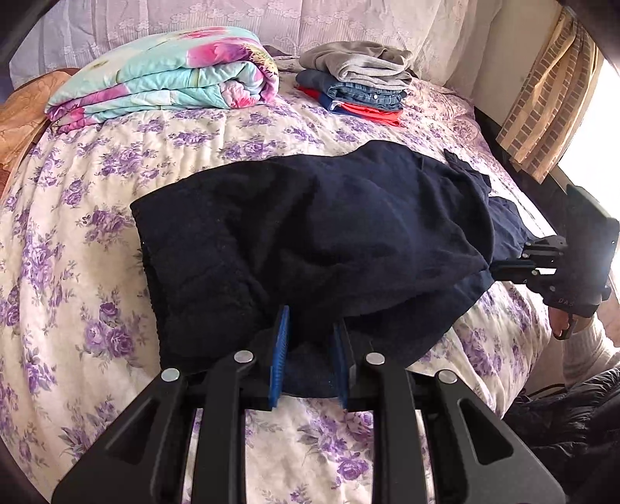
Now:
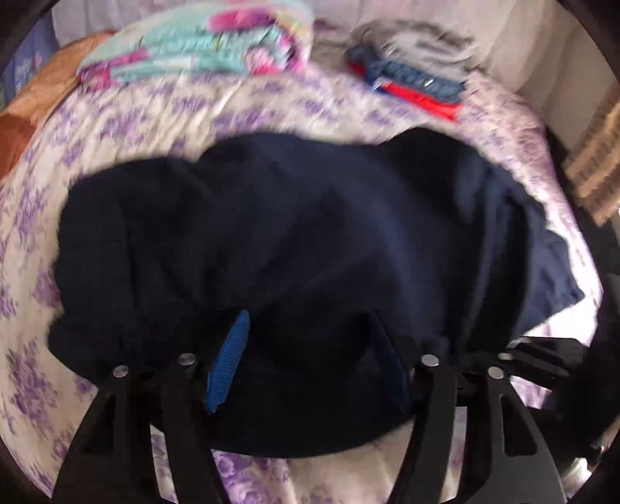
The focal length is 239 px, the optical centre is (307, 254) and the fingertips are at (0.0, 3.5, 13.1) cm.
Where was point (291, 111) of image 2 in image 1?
[288, 139]
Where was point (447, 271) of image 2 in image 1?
[434, 247]
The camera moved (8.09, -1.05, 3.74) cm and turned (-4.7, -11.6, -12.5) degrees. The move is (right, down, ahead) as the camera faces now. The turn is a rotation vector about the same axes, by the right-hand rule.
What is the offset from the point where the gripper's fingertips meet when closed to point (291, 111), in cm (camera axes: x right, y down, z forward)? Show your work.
Match in image 1: (288, 139)
Lens distortion: large, but it has little effect on this depth
Without the rotation = (288, 139) rotated by (4.7, 11.6, 12.5) degrees = (366, 116)
Shift in x = 366 - 291 = 75 px
Pixels from centre = 366 - 307 = 59 px
Depth = (focal length * move right - pixels from centre * move ahead) / shift = (239 * 8.09 - 59 * 3.74) / 75 = (1933.51 - 220.66) / 75 = 1712.85 / 75 = 22.8 cm
Right of the camera ≈ -1.8 cm
Down from the camera ≈ -15.7 cm
From the fingertips = (right, down, depth) - fingertips = (-1.8, -15.7, 22.8) - (0.0, 3.5, 13.1) = (-1.8, -19.2, 9.7) cm
If I closed now, would that point be between the fingertips? no
